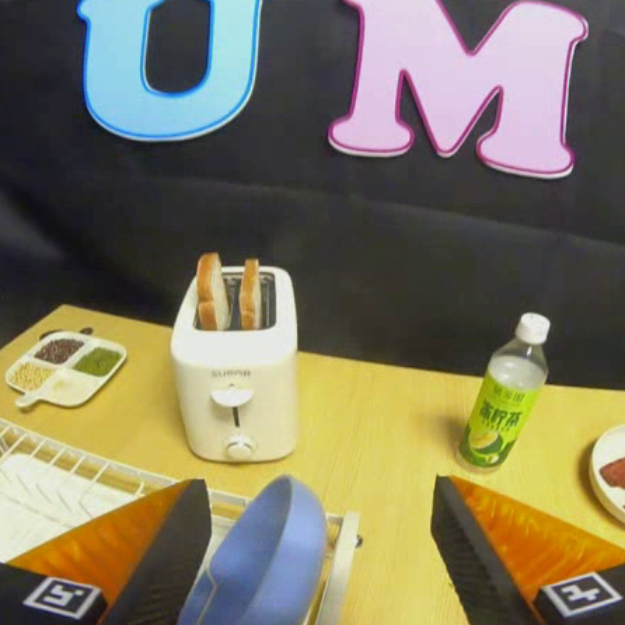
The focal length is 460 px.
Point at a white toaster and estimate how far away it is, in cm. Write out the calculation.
Pixel: (234, 363)
Edges: (174, 365), (295, 363)
Apparent span = √((295 − 174)² + (365 − 363)²) = 121 px
True span ≈ 11.2 cm
Distance from the camera = focal length × true span / apparent span = 460 × 11.2 / 121 = 42.6 cm
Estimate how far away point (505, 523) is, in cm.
10.7
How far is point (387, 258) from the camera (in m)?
0.65
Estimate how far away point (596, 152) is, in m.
0.55
